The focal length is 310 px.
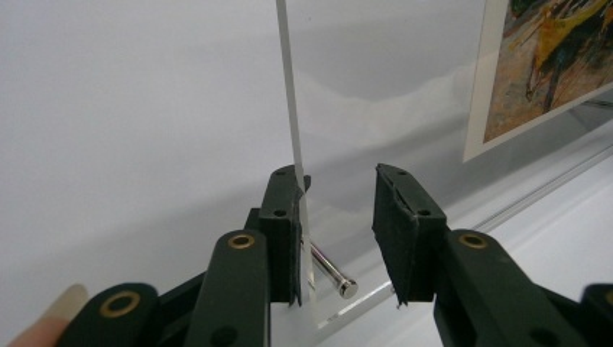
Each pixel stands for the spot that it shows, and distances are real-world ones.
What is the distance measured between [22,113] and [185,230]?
0.12 metres

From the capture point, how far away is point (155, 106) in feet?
0.66

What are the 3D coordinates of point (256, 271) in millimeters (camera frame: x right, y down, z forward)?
(-10, 19, 63)

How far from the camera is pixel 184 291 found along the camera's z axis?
66 mm

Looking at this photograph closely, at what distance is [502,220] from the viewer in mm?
205

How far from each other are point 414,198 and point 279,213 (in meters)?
0.04

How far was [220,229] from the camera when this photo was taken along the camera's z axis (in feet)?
0.53

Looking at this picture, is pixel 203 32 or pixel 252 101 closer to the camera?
pixel 252 101

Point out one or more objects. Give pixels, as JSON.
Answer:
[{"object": "metal pin", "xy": [331, 268]}]

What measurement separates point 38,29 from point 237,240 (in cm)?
26.0

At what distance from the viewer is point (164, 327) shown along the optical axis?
0.06 metres

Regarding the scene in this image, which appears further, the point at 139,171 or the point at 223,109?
the point at 223,109

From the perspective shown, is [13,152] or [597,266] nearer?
[13,152]

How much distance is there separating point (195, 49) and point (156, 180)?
0.402 ft

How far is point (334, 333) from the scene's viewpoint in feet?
0.43

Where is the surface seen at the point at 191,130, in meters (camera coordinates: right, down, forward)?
(-0.072, -0.027, 0.196)

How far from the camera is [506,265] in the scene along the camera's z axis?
64mm

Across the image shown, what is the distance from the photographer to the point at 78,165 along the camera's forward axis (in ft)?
0.55
